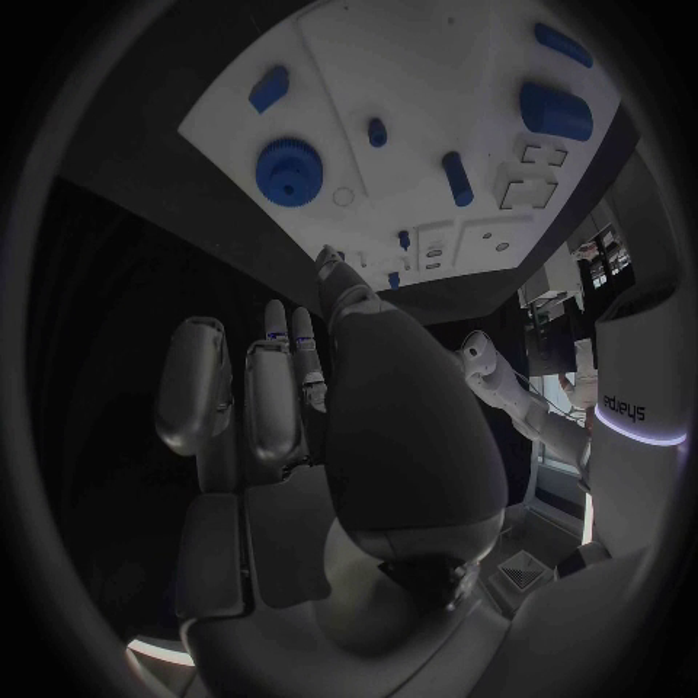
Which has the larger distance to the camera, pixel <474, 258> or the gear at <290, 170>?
pixel <474, 258>
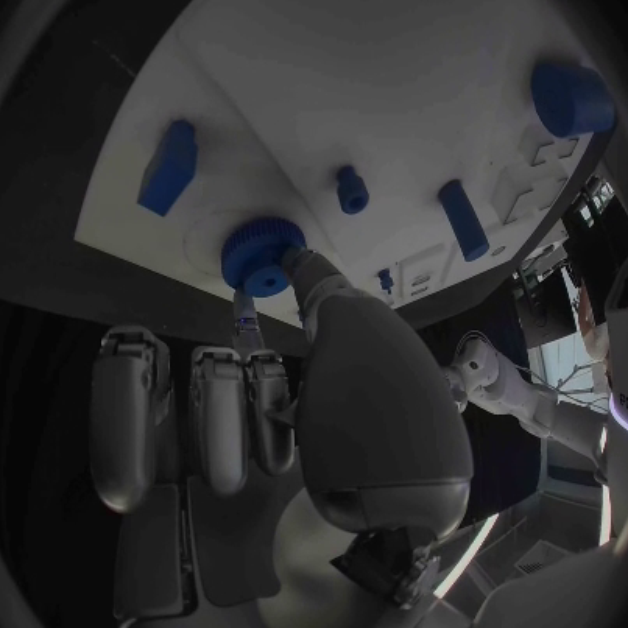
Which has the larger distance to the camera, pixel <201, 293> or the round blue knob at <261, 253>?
pixel <201, 293>
